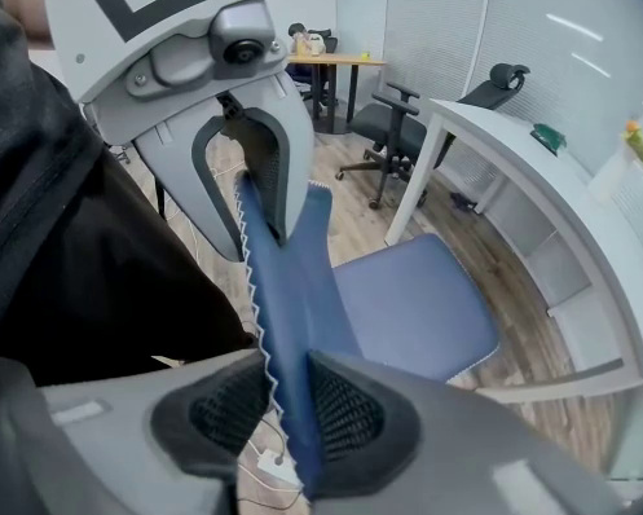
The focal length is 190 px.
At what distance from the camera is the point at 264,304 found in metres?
0.110

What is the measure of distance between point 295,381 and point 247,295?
0.897m

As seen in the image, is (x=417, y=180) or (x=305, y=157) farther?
(x=417, y=180)

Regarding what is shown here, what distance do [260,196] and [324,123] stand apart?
91.75 inches

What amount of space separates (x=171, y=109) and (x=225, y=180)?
1.573 m

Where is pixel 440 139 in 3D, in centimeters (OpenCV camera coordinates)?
(43.9, -41.9, 59.3)

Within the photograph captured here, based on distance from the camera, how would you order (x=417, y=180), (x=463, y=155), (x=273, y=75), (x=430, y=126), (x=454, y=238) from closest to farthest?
(x=273, y=75) → (x=430, y=126) → (x=417, y=180) → (x=454, y=238) → (x=463, y=155)

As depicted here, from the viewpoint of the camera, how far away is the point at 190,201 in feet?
0.288

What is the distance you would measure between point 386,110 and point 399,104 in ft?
1.619

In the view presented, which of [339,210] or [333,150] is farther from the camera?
[333,150]

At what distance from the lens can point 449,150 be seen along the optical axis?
1462 mm

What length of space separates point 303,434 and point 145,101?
17.9 cm

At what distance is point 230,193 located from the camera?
1.289 m

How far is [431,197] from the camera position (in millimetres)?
1393

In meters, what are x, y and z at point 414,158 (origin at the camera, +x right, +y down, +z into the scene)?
(0.535, -0.550, 0.993)

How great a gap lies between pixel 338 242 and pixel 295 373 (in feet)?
3.401

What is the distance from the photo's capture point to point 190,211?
9.0cm

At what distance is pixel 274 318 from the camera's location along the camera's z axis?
0.108 meters

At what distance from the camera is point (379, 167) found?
138.2 centimetres

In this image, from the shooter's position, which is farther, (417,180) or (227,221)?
(417,180)

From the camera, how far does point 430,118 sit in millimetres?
1444

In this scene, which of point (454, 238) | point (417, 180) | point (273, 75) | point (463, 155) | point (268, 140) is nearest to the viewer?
point (273, 75)

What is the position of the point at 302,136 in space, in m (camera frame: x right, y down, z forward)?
(-0.010, -0.075, 0.108)
